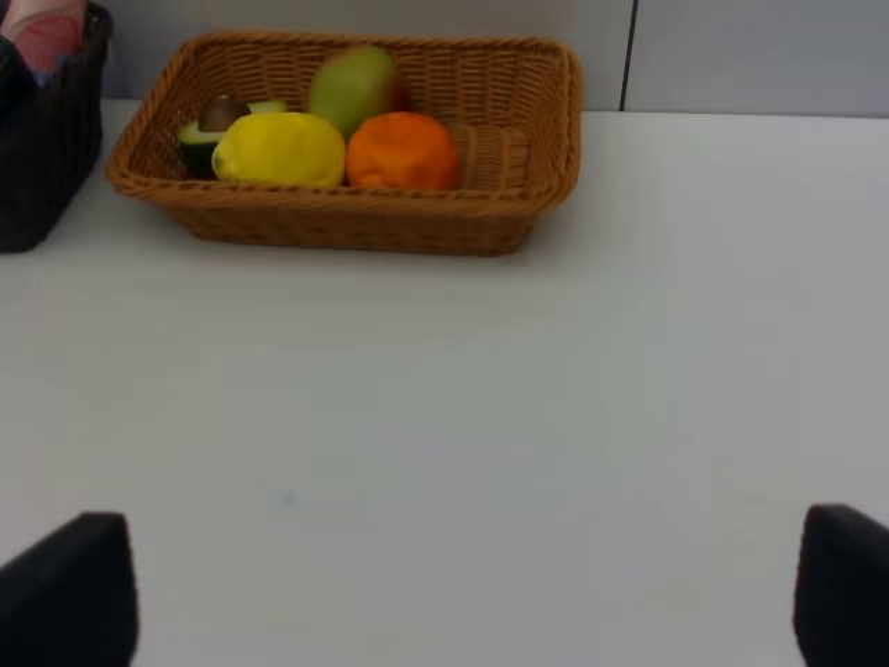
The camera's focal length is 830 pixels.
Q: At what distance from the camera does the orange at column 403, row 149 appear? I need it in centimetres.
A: 53.2 centimetres.
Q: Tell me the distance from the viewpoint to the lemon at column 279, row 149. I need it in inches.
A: 21.0 inches.
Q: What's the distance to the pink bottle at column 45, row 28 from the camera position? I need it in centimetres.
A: 57.8 centimetres.
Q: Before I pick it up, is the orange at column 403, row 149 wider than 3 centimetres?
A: Yes.
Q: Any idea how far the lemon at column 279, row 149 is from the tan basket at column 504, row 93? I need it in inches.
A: 7.4 inches.
